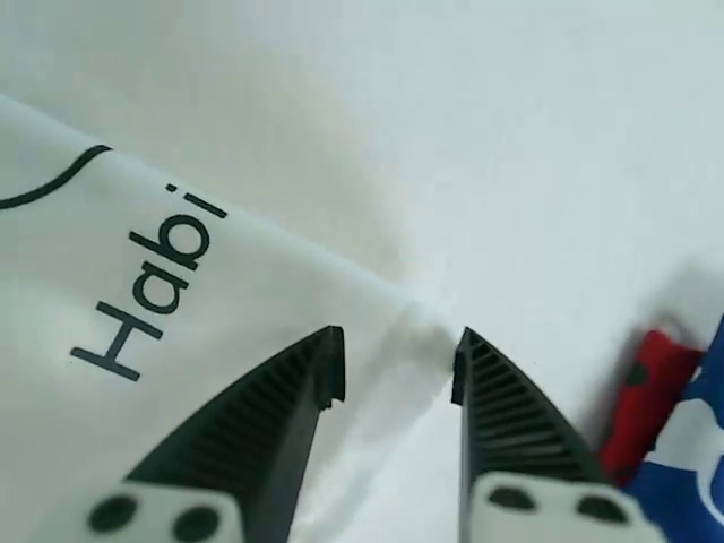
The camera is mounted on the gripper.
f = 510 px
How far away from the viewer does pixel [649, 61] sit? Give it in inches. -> I'd estimate 6.4 in.
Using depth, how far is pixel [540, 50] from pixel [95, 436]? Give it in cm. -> Best guess: 18.2 cm.
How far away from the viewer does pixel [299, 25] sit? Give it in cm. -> It's 15.1 cm away.
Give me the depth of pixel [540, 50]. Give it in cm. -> 15.8 cm, roughly.
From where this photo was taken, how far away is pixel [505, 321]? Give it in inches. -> Maybe 6.5 in.
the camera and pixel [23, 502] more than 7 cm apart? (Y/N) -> Y
